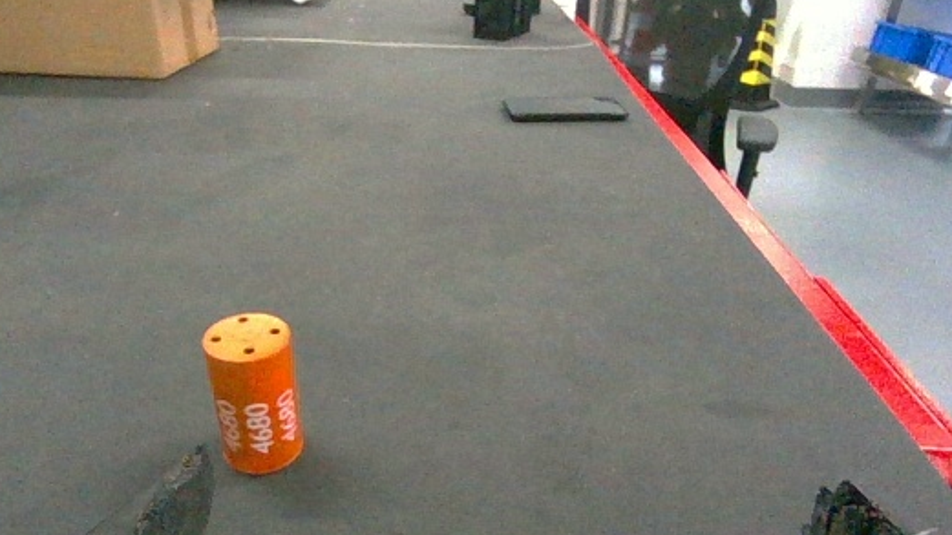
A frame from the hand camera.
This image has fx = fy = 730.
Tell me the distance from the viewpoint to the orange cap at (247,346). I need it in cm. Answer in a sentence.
The orange cap at (247,346) is at a depth of 38 centimetres.
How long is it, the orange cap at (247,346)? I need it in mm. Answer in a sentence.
The longest visible dimension of the orange cap at (247,346) is 90 millimetres.
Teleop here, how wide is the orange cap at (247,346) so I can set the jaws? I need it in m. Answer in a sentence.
The real width of the orange cap at (247,346) is roughly 0.04 metres.
